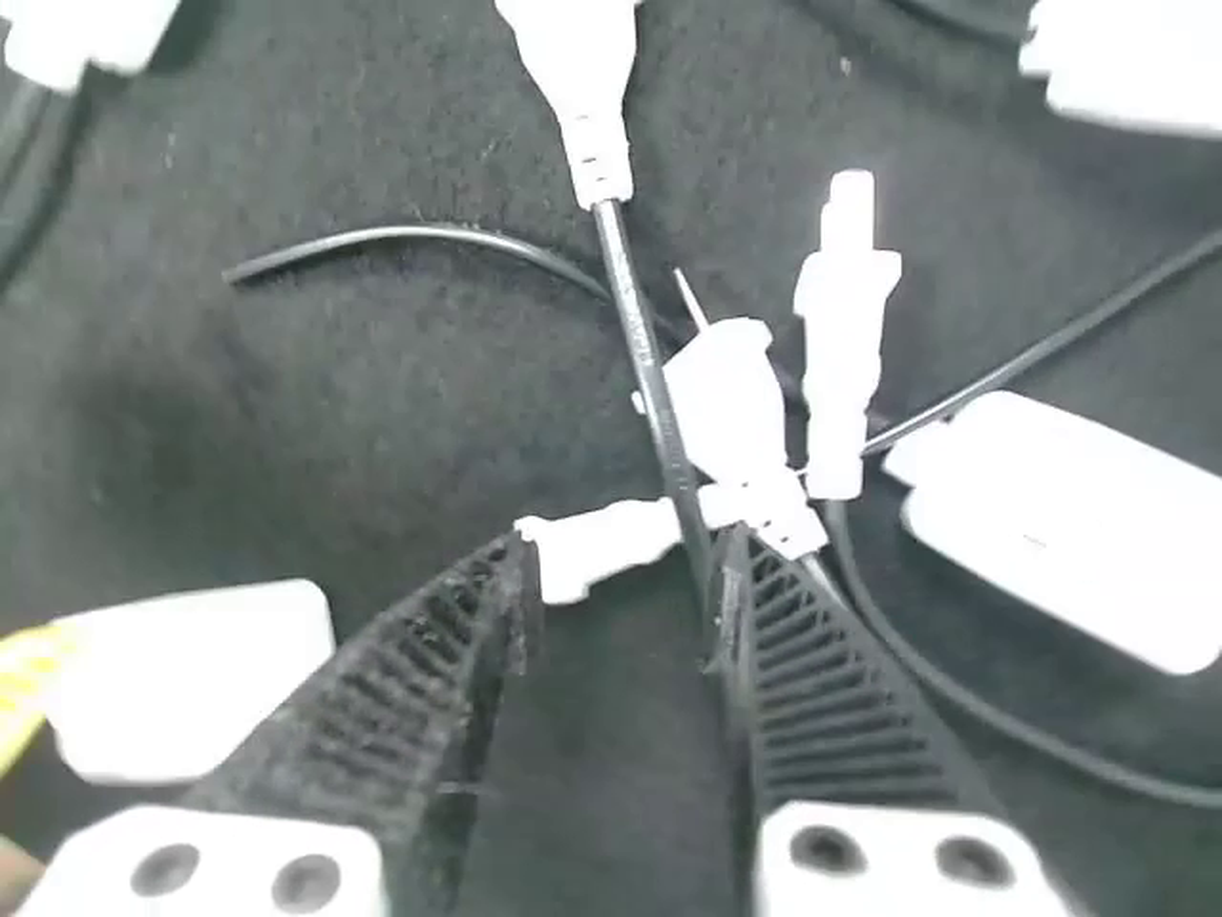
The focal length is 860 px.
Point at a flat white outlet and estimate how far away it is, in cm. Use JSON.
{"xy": [1070, 518], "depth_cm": 13.6}
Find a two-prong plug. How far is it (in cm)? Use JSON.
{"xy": [736, 402], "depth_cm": 14.9}
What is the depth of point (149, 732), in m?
0.157
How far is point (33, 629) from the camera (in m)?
0.177
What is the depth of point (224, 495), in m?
0.170
